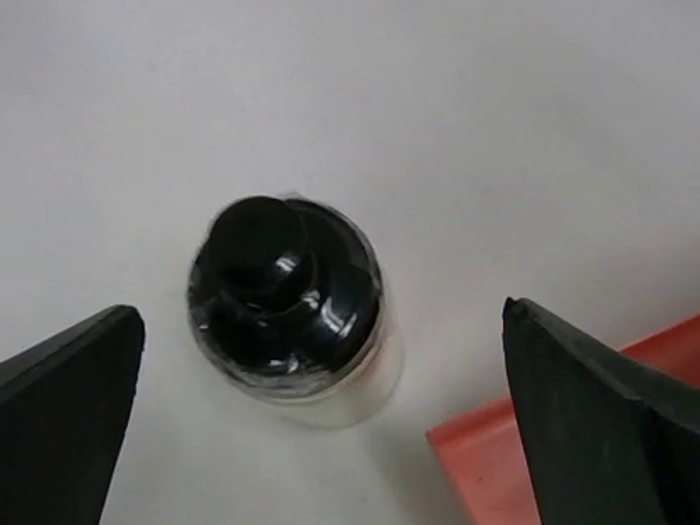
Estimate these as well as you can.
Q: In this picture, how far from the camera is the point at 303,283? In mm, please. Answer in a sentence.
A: The point at 303,283 sits 167mm from the camera.
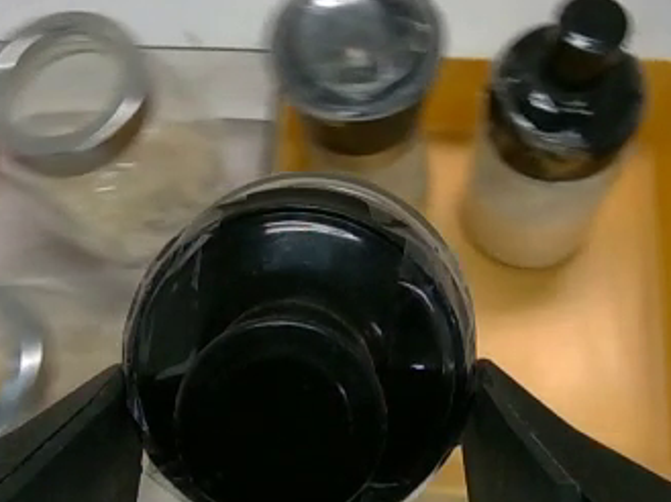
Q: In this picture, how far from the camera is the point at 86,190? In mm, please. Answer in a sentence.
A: The point at 86,190 sits 329mm from the camera.
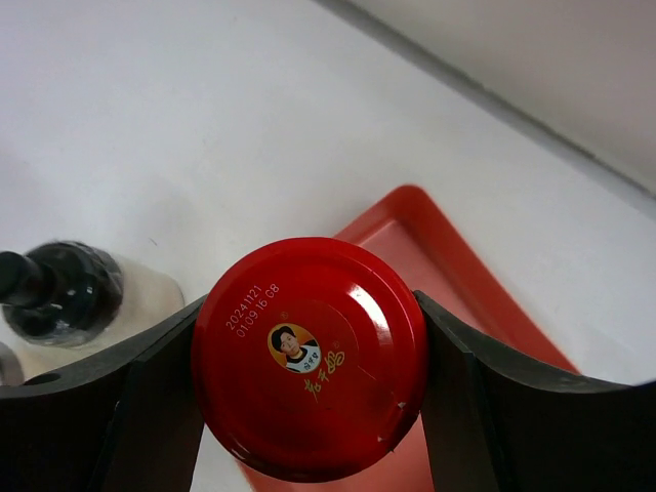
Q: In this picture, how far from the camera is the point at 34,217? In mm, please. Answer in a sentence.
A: The point at 34,217 sits 343mm from the camera.
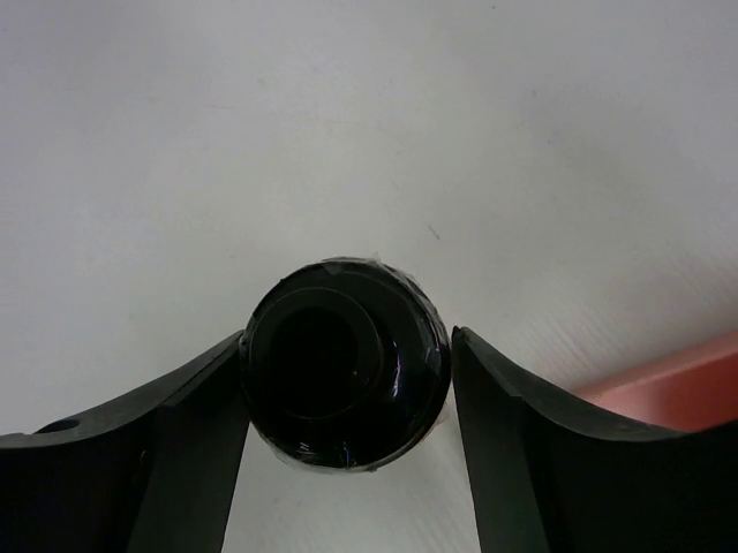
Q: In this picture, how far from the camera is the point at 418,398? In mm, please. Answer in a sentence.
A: The point at 418,398 sits 109mm from the camera.
